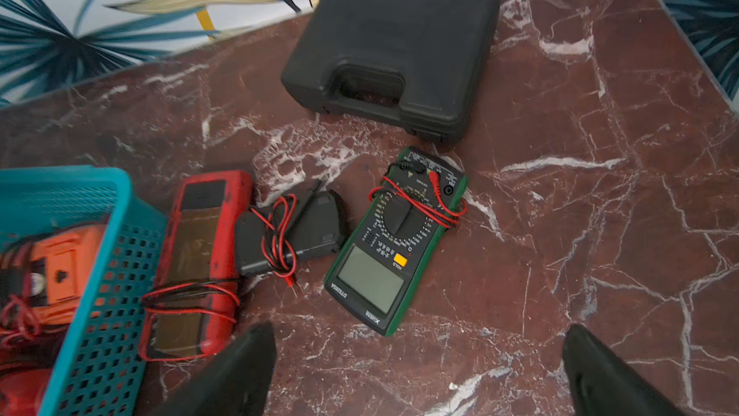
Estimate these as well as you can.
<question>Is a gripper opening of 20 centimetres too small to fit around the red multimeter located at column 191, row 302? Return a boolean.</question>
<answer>false</answer>
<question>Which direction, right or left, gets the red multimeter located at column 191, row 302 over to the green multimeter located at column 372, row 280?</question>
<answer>right</answer>
